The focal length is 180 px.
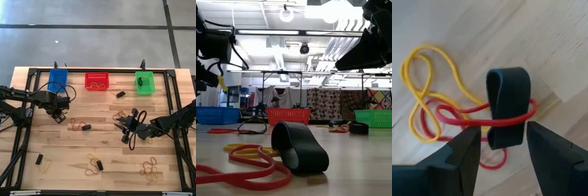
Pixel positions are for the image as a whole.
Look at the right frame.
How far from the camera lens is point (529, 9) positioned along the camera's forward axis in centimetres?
10.5

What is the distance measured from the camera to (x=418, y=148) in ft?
0.48

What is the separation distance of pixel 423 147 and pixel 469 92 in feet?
0.21

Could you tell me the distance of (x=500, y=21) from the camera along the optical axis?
0.11m

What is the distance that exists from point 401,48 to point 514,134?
0.321 ft

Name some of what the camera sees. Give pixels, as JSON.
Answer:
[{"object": "yellow band", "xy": [423, 86]}, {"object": "red band", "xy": [477, 121]}, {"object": "thick dark rubber band", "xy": [508, 103]}]

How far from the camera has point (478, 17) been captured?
4.36 inches

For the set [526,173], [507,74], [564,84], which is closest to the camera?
[507,74]

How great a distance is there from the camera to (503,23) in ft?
0.36

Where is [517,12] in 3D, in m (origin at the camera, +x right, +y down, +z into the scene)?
(0.017, -0.051, 0.106)

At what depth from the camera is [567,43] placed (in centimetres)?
10.7

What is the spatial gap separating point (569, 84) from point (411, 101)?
114 mm

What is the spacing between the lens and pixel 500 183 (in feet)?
0.47

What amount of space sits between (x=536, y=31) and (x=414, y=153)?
0.438 ft

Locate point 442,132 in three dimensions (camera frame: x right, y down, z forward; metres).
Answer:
(-0.037, 0.027, 0.138)

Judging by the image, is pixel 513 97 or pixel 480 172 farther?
pixel 480 172

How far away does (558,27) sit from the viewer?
105 mm

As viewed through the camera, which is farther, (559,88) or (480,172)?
(480,172)
